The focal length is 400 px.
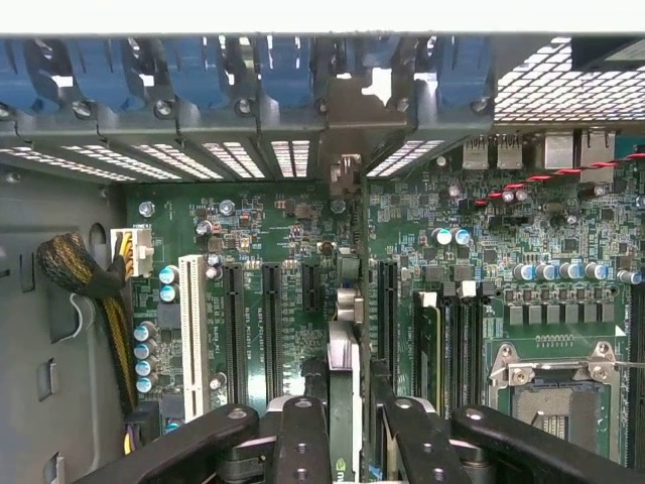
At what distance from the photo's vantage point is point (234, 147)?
0.401ft

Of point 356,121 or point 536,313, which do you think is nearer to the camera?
point 356,121

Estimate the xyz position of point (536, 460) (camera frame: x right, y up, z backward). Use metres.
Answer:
(0.046, -0.046, -0.084)

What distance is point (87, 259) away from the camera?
0.14 m

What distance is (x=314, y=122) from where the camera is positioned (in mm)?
103

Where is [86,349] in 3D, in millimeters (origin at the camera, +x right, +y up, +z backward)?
(-107, -47, -179)

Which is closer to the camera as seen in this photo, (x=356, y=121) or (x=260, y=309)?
(x=356, y=121)

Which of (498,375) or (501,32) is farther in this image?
(498,375)

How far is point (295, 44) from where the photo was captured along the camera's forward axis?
0.08m

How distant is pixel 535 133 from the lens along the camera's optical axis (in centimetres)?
18.9

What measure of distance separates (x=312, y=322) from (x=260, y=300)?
0.099ft

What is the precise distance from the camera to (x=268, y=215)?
0.21 m

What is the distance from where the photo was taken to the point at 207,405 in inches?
8.08

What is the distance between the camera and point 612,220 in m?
0.22

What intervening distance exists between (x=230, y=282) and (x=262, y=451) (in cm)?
12.0

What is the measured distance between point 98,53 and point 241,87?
0.03 m

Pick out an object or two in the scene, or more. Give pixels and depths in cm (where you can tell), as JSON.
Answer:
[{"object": "green motherboard", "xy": [504, 232], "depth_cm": 21.6}, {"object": "gpu", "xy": [343, 374]}]

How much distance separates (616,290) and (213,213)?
0.744ft
